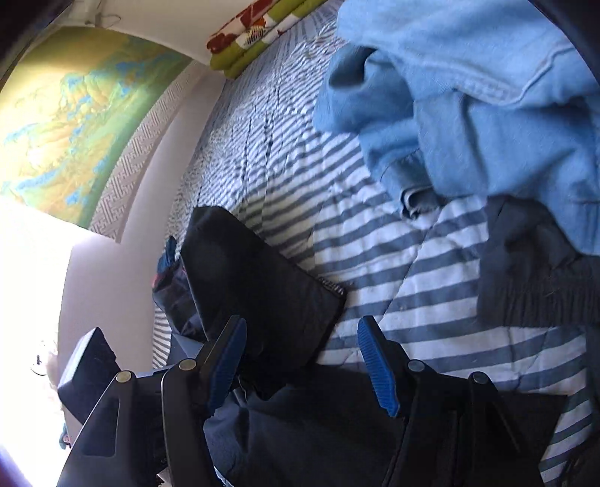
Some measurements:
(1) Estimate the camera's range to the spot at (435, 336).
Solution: ~124 millimeters
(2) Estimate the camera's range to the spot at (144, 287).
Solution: ~758 millimeters
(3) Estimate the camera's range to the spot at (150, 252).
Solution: ~809 millimeters
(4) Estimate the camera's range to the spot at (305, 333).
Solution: ~195 millimeters
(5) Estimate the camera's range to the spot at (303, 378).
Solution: ~192 millimeters
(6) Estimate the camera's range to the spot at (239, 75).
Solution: ~1006 millimeters
